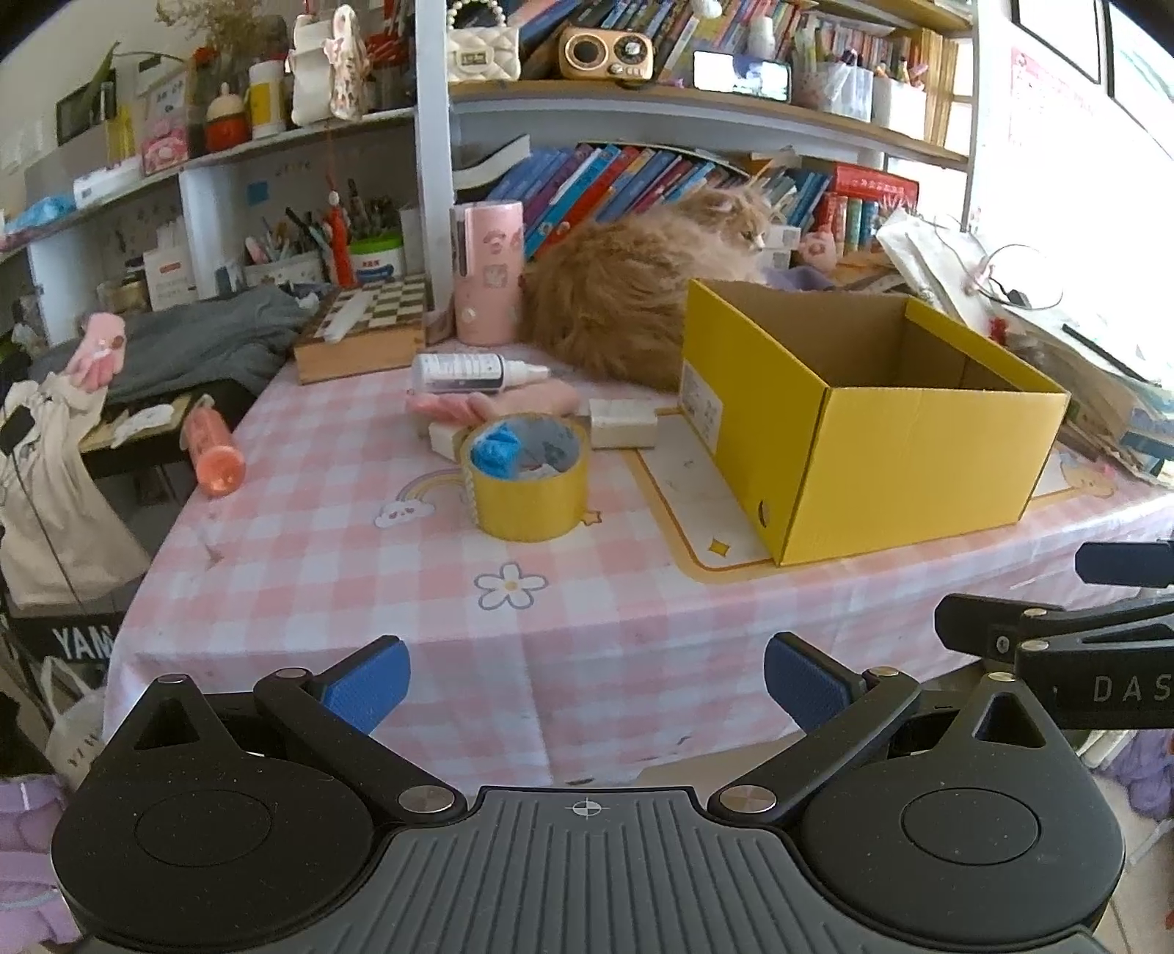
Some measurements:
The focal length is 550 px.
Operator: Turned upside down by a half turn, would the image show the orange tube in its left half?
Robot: no
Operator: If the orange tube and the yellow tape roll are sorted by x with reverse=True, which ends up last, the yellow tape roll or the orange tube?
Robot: the orange tube
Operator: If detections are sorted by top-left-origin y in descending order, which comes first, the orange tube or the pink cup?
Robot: the orange tube
